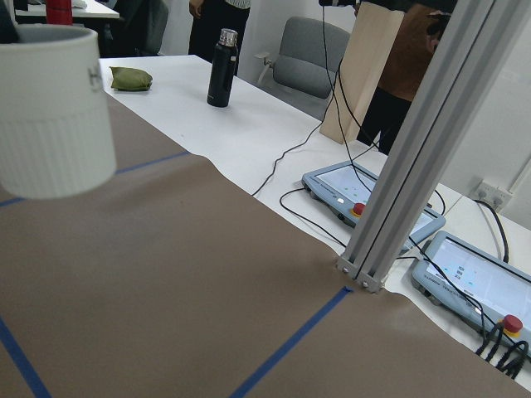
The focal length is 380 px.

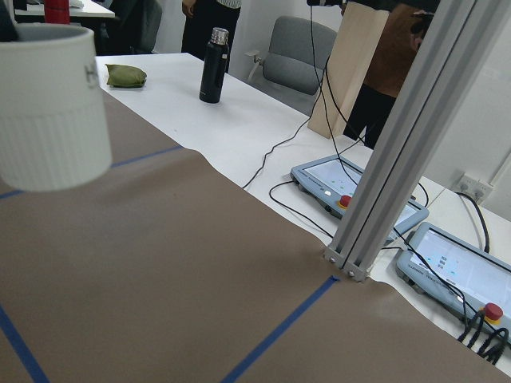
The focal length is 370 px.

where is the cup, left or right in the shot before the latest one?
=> left
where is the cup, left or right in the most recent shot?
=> left
